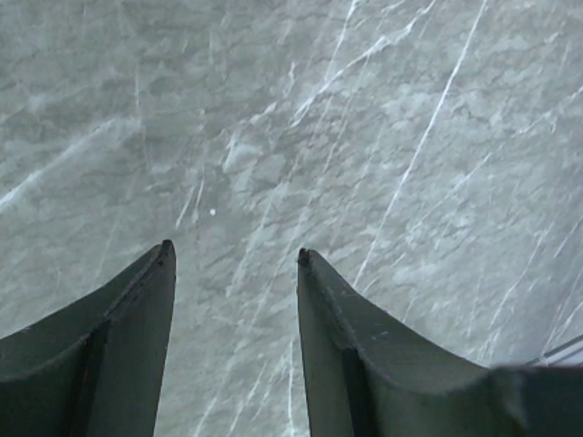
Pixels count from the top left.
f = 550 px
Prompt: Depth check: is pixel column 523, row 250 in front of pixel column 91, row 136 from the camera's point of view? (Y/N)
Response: N

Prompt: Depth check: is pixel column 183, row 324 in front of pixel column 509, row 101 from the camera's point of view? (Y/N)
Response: Y

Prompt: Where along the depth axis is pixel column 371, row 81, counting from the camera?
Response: 13 inches

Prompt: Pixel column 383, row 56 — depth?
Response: 13 inches

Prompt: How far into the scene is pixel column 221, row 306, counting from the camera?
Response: 13 inches

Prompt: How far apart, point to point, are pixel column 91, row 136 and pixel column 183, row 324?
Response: 5 inches

